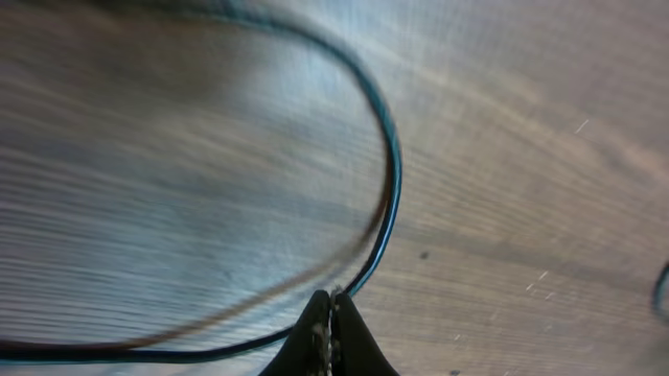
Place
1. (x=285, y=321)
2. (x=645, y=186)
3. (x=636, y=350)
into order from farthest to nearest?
(x=636, y=350), (x=645, y=186), (x=285, y=321)

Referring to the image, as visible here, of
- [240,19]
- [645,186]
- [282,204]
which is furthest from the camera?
[645,186]

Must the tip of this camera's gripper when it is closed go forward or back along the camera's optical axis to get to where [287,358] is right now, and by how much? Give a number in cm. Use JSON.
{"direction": "back", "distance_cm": 3.7}

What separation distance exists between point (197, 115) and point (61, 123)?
41mm

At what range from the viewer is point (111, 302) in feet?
0.438

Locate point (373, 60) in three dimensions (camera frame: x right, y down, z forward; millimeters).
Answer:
(14, -47, 122)

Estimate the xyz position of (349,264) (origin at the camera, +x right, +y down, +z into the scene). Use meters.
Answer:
(0.007, 0.035, 0.155)

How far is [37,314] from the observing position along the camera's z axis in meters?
0.128

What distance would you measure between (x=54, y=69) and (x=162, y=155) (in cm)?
3.8

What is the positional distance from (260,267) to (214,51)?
8.6 cm

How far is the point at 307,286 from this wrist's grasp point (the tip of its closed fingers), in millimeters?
61

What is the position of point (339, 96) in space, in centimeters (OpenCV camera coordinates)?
(0.1, -3.4, 12.4)

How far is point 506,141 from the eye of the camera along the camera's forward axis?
151mm

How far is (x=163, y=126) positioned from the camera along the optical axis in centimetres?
11.3

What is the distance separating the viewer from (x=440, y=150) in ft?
0.472

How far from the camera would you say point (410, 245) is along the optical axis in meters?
0.160

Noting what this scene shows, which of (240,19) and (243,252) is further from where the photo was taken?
(243,252)

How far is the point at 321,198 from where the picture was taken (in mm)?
139

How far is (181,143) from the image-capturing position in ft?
0.384

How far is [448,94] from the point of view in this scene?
135 mm

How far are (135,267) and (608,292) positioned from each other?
27.1 centimetres

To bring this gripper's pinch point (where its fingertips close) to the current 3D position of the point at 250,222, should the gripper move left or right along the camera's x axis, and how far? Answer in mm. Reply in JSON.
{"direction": "left", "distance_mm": 33}

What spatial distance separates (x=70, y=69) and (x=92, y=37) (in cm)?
1.2

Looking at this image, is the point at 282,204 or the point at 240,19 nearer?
the point at 240,19

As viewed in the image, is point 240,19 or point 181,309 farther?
point 181,309

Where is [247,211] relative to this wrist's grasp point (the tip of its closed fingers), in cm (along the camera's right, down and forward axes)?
(-3.4, -2.5, 3.8)

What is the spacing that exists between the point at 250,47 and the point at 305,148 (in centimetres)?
4.0
